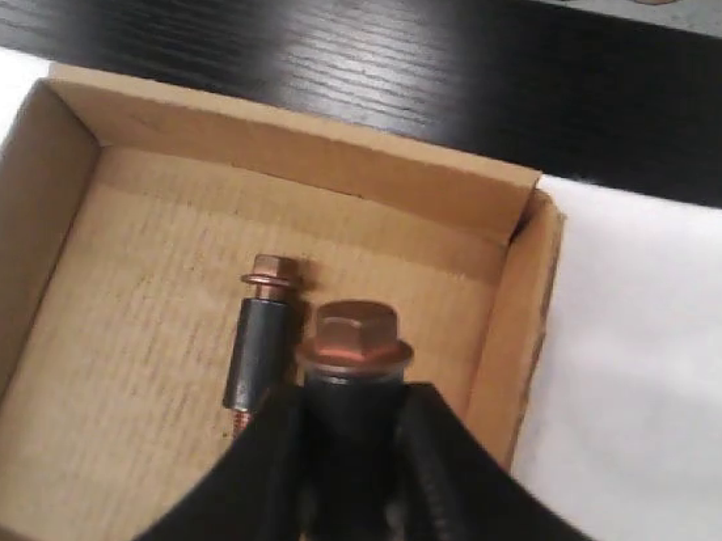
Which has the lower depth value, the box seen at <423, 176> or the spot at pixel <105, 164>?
The box seen at <423, 176>.
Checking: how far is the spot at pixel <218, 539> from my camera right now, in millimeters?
71 mm.
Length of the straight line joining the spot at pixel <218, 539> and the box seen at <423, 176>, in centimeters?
13.2 cm.
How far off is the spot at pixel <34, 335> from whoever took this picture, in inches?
8.6 in.
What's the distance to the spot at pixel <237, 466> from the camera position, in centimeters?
8.7 cm.
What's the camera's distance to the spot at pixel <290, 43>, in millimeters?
234 mm.
